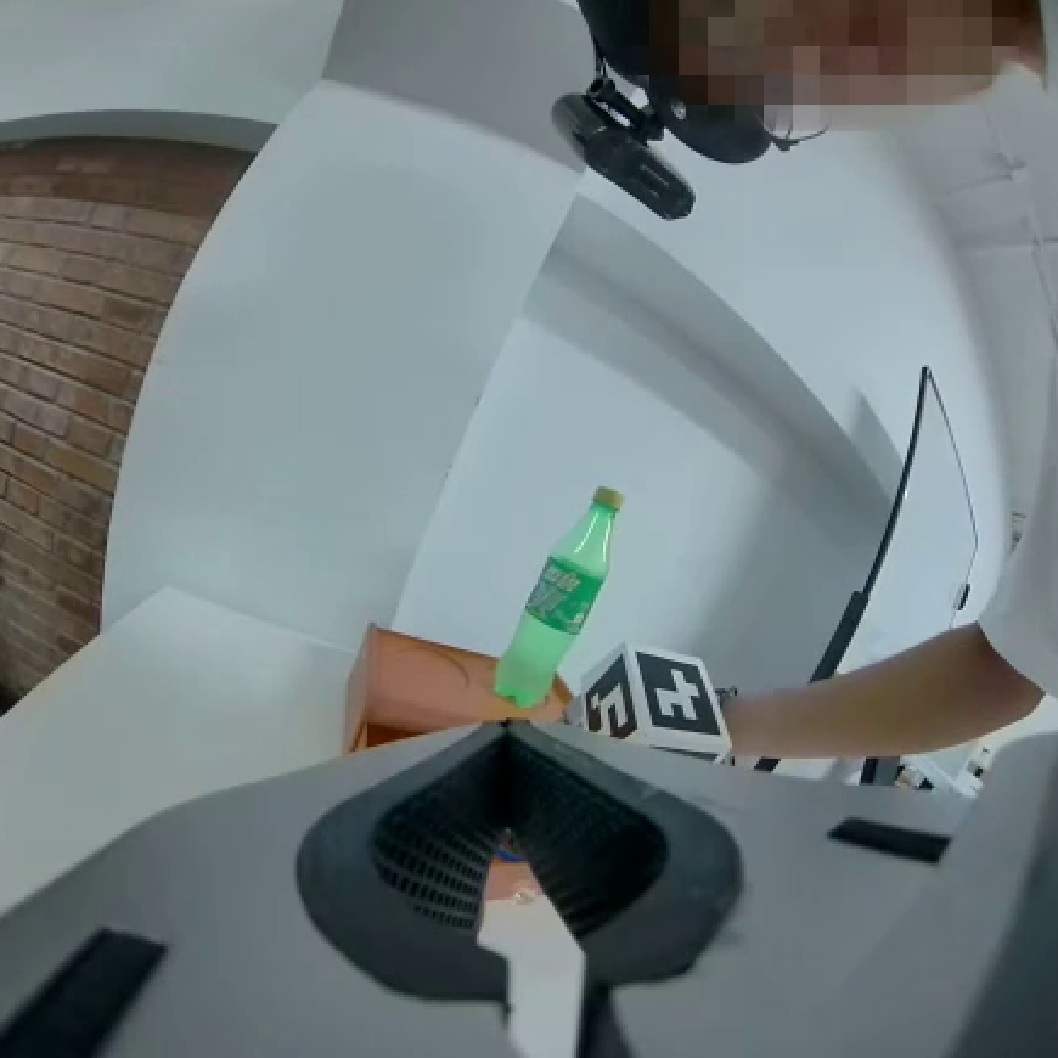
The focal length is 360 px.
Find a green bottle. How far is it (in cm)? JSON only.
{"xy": [570, 584], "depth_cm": 34.0}
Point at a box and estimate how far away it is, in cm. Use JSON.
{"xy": [650, 696], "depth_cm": 18.4}
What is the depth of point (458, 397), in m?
0.412
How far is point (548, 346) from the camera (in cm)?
60.0
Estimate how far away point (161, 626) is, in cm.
30.6
